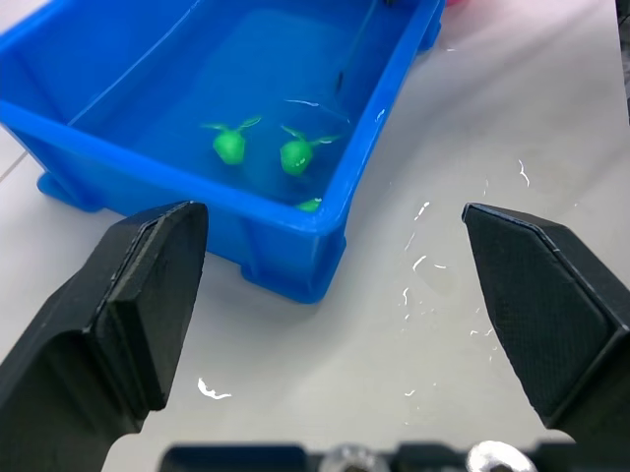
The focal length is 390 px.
**How far is point (x=162, y=60) away from point (x=528, y=73) (centimetres)?**
30.0

**For this image, determine the depth of point (x=109, y=93). Report lengths in centimetres.**
24.7

**What's the z-distance of point (x=31, y=352) from the camera (centimetres)?**
5.1

